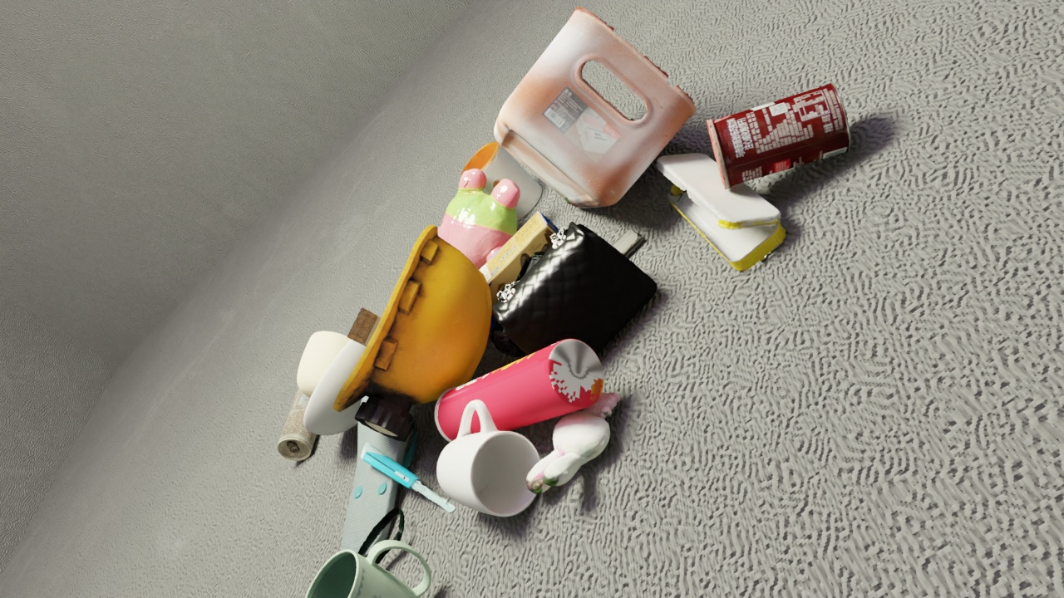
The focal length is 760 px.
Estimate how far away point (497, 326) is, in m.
0.93
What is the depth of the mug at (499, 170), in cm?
120.1
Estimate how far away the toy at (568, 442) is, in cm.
73.1
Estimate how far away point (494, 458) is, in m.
0.73
